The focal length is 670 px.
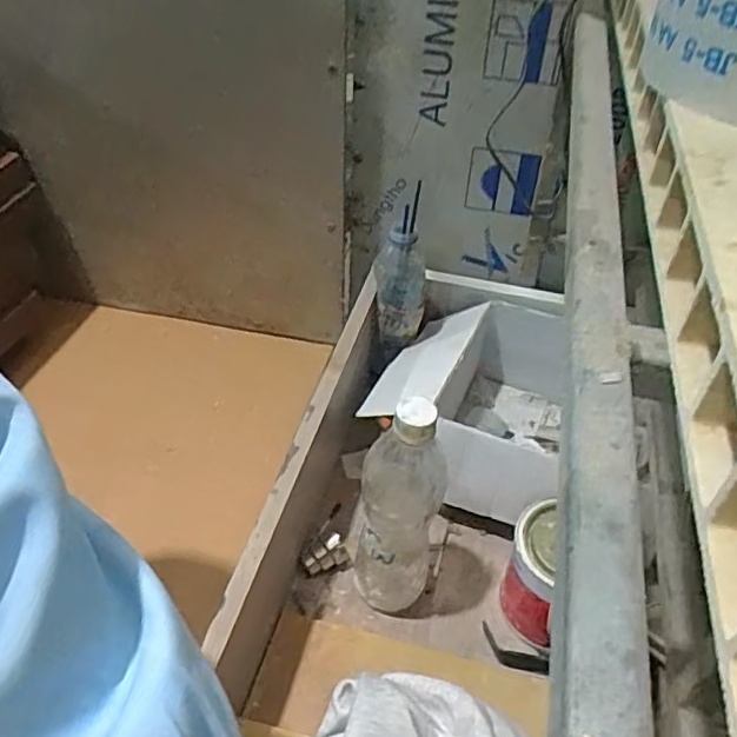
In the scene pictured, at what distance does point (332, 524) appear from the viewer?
70.8cm

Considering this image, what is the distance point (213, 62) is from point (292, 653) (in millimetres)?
593

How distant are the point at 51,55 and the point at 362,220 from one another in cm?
39.5

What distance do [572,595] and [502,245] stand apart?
0.670 metres

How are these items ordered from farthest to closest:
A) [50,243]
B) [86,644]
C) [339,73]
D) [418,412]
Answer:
[50,243] > [339,73] > [418,412] > [86,644]

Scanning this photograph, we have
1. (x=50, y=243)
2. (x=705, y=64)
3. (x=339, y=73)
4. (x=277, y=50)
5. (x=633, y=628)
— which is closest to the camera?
(x=633, y=628)

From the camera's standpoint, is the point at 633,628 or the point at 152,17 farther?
the point at 152,17

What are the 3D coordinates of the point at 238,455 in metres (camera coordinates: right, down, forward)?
(-0.208, 0.139, 1.081)

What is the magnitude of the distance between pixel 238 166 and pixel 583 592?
72.0 cm

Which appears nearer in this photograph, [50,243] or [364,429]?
[364,429]

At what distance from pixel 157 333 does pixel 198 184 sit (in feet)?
0.875

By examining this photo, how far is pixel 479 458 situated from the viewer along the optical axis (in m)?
0.667

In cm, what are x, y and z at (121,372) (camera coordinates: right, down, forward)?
(-37.9, 0.6, 103.7)

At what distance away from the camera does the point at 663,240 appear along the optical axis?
0.925 feet

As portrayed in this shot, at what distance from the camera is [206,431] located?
1074 mm

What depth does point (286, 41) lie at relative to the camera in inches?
24.91

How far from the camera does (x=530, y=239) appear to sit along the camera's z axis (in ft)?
2.556

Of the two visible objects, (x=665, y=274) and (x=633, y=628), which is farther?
(x=665, y=274)

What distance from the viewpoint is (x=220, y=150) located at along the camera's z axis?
2.571 feet

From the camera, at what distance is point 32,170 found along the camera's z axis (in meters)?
0.859

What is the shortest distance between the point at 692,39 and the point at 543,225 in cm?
50.5

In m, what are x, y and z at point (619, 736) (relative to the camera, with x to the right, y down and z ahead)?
(0.055, 0.080, 0.147)

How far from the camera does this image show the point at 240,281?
91.6cm
